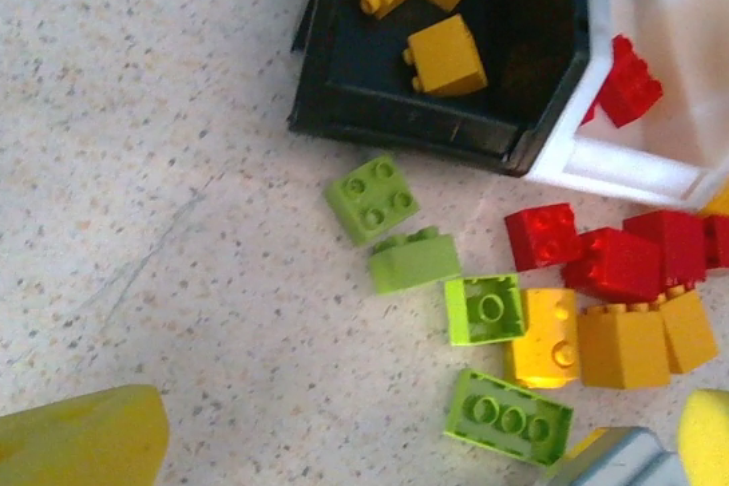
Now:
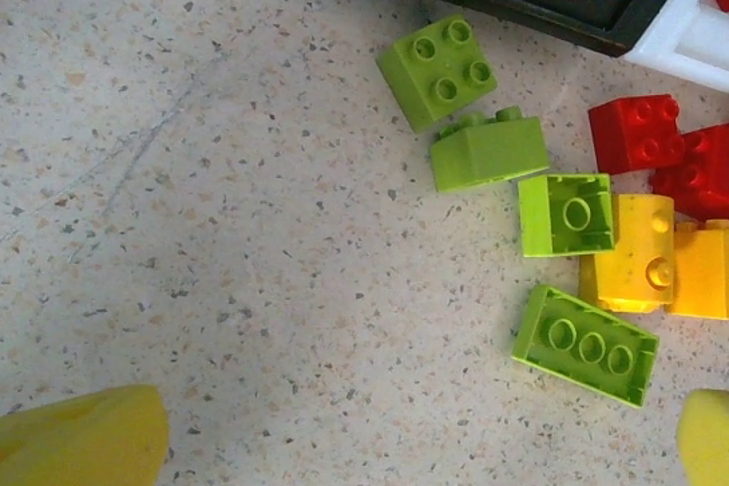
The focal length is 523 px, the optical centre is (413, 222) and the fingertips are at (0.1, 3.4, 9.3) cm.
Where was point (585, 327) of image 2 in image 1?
[506, 403]
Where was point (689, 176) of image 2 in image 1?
[588, 269]
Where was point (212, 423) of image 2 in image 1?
out of view
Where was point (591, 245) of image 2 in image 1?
[506, 333]
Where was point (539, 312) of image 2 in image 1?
[464, 392]
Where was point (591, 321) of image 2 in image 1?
[512, 398]
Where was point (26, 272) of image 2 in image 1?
[38, 382]
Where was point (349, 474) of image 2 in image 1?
out of view
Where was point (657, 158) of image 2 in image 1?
[559, 256]
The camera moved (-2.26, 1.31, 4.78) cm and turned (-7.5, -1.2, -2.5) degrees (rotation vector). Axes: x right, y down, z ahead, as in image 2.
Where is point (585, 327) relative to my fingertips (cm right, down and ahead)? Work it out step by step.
Same point in image 1: (506, 403)
Lens distortion: small
Corrected for the turn = (506, 403) rotated by (7.5, 1.2, 2.5) degrees = (508, 334)
Parallax in x = 508 - 585 = -77 px
Pixels from centre = 508 - 413 = 95 px
Depth = (focal length × move right - pixels from centre × move ahead) / parallax = (523 × (-2.26) - 95 × 4.78) / (-77) = (-1181.98 - 454.1) / (-77) = -1636.08 / (-77) = 21.2 cm
Right of the camera = (x - centre x) × depth / focal length = (585 - 413) × 21.2 / 523 = 7.0 cm
Down from the camera = (y - centre y) × depth / focal length = (327 - 222) × 21.2 / 523 = 4.3 cm
From the fingertips = (right, down, depth) - fingertips = (7.0, 4.3, 21.2) - (0.1, 3.4, 9.3) = (6.9, 0.9, 11.9) cm
Would the fingertips close on that exact spot? no
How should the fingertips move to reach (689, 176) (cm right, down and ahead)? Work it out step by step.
Same point in image 1: (588, 269)
Lens distortion: small
Corrected for the turn = (588, 269) rotated by (7.5, 1.2, 2.5) degrees = (599, 208)
Parallax in x = 599 - 689 = -90 px
Pixels from centre = 599 - 413 = 186 px
Depth = (focal length × move right - pixels from centre × move ahead) / parallax = (523 × (-2.26) - 186 × 4.78) / (-90) = (-1181.98 - 889.08) / (-90) = -2071.06 / (-90) = 23.0 cm
Right of the camera ≈ 12.3 cm
Down from the camera ≈ -2.1 cm
From the fingertips = (right, down, depth) - fingertips = (12.3, -2.1, 23.0) - (0.1, 3.4, 9.3) = (12.2, -5.5, 13.7) cm
Would the fingertips close on that exact spot? no
